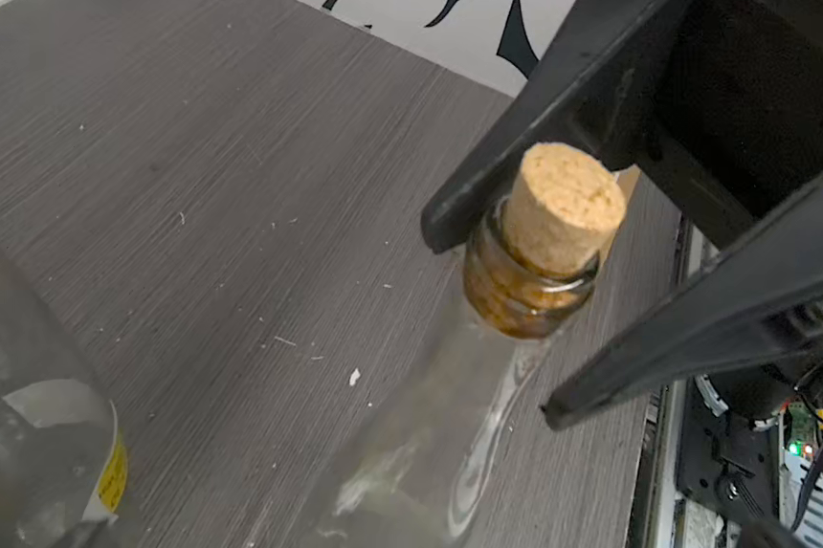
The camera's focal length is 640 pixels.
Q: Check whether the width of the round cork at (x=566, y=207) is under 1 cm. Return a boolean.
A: false
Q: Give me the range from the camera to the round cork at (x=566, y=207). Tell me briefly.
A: The distance from the camera to the round cork at (x=566, y=207) is 12.6 cm.
